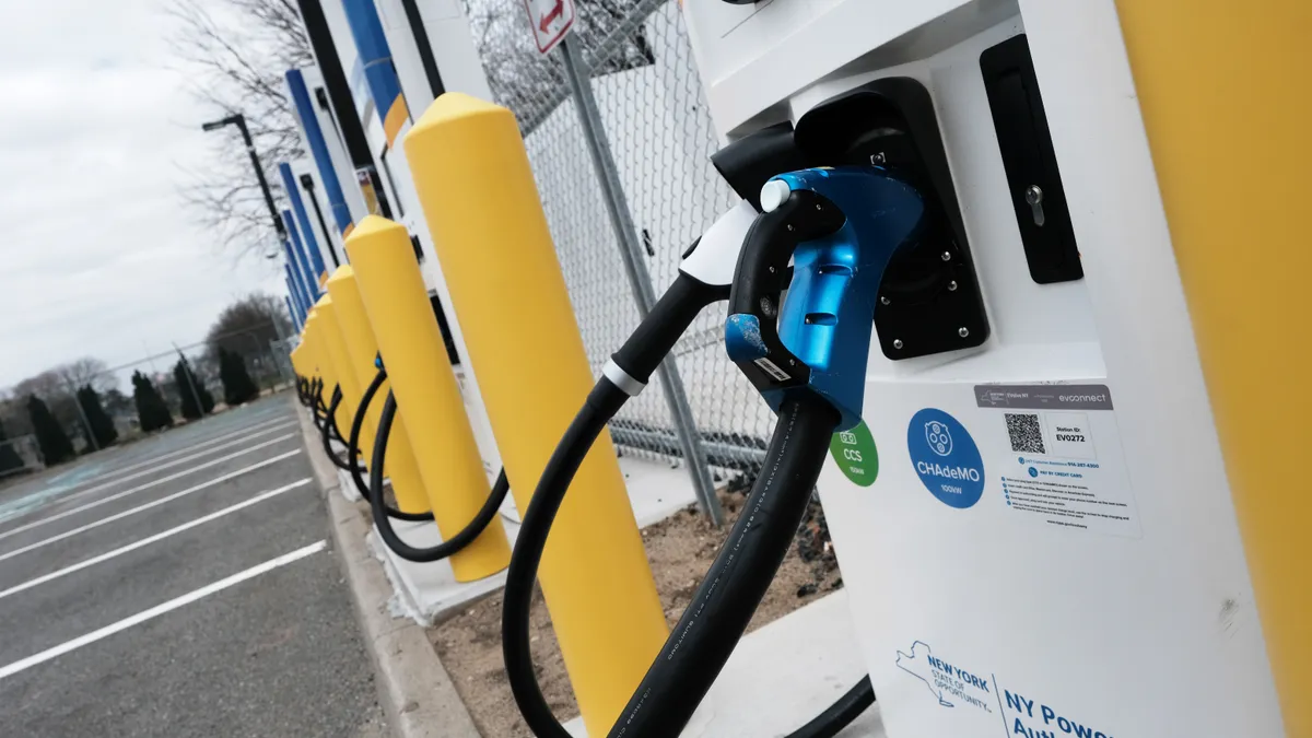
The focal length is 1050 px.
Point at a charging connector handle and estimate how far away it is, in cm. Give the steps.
Position in the image: (819, 285)
Edges: (774, 409), (855, 167)
Apparent size = sqrt((855 - 774)^2 + (409 - 167)^2) = 255 px
Actual size: about 26.1 cm
Distance from the camera = focal length * actual size / apparent size = 1050 * 26.1 / 255 = 107.5 cm
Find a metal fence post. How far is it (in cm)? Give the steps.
Position in the image: (639, 273)
Edges: (569, 37), (717, 526)
Apparent size = sqrt((717 - 569)^2 + (526 - 37)^2) = 511 px
Actual size: about 132.9 cm
Distance from the camera = focal length * actual size / apparent size = 1050 * 132.9 / 511 = 273.1 cm
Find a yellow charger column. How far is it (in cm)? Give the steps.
Position in the image: (537, 393)
Edges: (447, 93), (621, 707)
Apparent size = sqrt((621 - 447)^2 + (707 - 93)^2) = 638 px
Actual size: about 112.5 cm
Distance from the camera = focal length * actual size / apparent size = 1050 * 112.5 / 638 = 185.1 cm
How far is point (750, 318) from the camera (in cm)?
102.1
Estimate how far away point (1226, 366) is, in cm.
97.2
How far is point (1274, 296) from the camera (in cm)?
94.9
